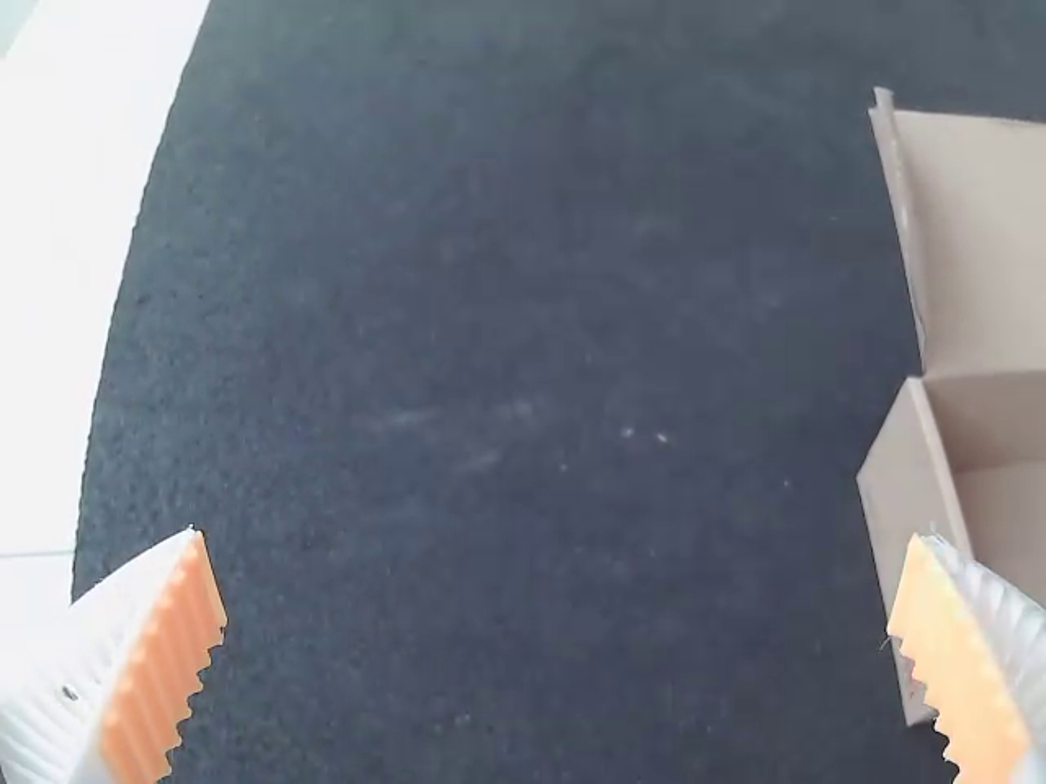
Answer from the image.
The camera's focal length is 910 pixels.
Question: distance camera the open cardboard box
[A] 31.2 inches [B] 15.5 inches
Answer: B

